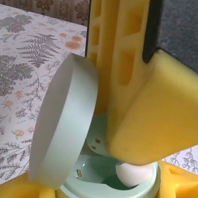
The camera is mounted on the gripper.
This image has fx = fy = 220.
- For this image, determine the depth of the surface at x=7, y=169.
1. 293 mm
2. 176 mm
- 1.
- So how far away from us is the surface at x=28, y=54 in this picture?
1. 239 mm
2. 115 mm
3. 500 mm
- 3.
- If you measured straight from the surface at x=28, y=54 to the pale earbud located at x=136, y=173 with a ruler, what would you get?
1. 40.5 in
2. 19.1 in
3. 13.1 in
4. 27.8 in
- 2.
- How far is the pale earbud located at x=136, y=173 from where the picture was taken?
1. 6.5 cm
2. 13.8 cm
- 1.
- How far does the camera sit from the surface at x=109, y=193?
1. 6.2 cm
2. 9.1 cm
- 1.
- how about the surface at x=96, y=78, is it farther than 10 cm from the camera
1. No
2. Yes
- 1.
